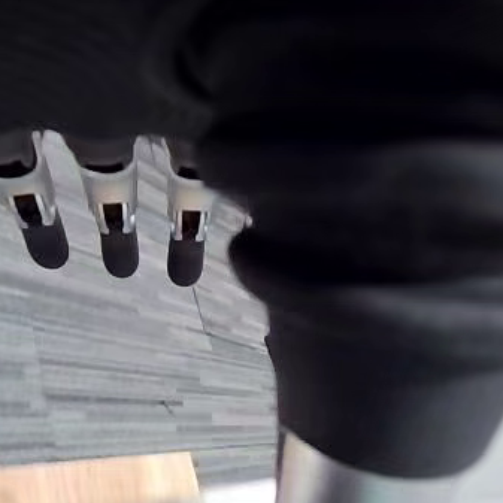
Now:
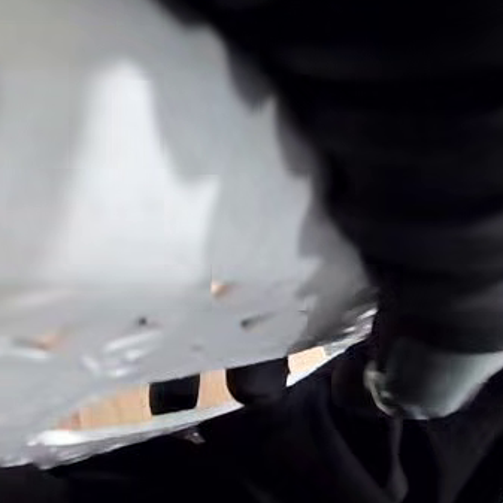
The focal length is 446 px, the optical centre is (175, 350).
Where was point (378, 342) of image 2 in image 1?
on the gripper
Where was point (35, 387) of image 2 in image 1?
out of view
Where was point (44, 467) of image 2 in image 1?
out of view
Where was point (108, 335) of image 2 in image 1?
out of view
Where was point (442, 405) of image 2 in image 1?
on the gripper
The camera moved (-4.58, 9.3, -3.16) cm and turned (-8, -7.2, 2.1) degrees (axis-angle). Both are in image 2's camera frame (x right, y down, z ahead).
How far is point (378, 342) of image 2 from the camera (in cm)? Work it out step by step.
In image 1: it moves with the camera, so can't triangulate
Depth by eye ≈ 7.4 cm
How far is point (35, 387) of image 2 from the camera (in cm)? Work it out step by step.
In image 1: out of view, so can't triangulate
Depth by eye ≈ 7.7 cm
